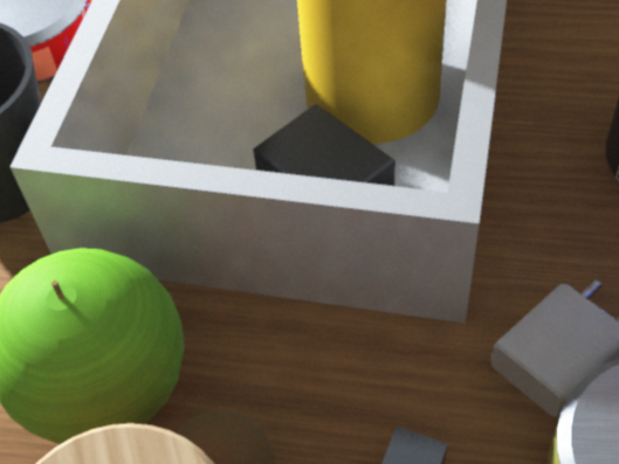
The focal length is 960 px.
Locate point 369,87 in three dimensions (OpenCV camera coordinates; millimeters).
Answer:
(29, -71, 470)

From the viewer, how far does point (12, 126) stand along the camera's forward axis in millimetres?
440

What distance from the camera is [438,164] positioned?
49.2cm

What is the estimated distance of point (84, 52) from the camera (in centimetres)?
45.3

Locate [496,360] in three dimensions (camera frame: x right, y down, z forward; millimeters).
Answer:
(80, 55, 417)

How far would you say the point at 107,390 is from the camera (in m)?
0.36

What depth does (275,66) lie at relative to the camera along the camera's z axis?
1.779 ft

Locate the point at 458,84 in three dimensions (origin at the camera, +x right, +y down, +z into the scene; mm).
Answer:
(80, -80, 525)

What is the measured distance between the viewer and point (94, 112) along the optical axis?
460 mm

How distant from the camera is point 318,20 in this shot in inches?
17.71

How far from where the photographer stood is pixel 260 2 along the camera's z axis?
0.58 metres

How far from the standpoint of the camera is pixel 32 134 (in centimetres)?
42.2
